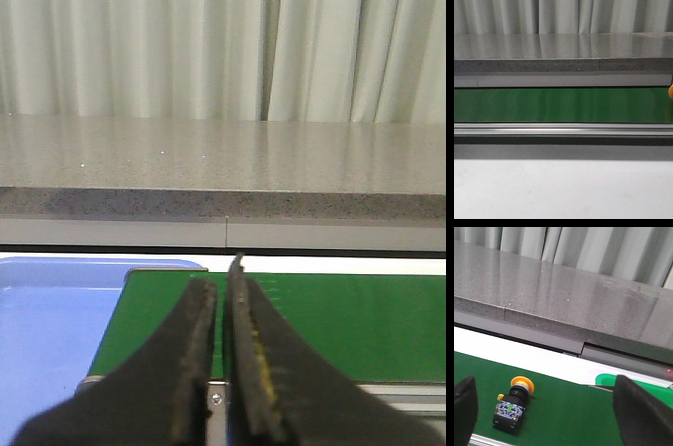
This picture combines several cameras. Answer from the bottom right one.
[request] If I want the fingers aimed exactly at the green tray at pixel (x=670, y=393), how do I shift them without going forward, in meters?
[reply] right by 0.260, down by 0.216
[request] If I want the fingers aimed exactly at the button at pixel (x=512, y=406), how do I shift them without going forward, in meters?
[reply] left by 0.048, down by 0.133
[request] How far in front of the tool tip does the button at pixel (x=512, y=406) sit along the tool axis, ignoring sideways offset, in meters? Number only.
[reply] 0.154
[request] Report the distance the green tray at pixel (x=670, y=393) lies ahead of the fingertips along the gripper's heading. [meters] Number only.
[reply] 0.296
